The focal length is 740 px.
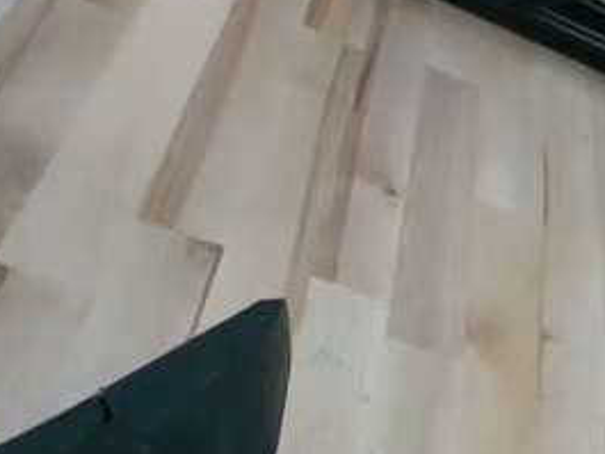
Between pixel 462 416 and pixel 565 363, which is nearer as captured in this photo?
pixel 462 416

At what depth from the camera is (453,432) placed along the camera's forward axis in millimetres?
346

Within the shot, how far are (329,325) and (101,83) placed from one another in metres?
0.173

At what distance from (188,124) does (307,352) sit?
0.139 meters

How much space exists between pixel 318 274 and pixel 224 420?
0.951 ft

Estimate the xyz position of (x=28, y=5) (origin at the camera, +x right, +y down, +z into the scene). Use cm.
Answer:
(-14.2, -11.8, 41.6)

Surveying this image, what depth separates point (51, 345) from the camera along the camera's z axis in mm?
318

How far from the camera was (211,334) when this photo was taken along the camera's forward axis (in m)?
0.097

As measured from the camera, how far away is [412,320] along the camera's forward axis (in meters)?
0.375

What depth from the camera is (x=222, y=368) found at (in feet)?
0.278

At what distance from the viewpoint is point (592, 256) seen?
442mm

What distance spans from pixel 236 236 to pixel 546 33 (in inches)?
12.72

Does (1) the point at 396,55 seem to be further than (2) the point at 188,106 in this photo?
Yes

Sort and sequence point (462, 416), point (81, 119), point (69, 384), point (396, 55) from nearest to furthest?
point (69, 384), point (462, 416), point (81, 119), point (396, 55)

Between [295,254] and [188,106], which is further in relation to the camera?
[188,106]

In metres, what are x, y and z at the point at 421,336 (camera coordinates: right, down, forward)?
(0.061, 0.055, 0.372)

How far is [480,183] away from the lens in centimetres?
44.8

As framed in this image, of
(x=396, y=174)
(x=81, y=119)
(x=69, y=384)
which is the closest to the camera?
(x=69, y=384)

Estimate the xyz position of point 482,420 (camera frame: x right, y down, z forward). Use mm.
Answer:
(88, 95, 354)

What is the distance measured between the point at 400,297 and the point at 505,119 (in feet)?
0.589

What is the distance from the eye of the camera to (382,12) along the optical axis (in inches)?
20.22

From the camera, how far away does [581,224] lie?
1.495ft

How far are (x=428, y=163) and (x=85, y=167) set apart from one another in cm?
19.1
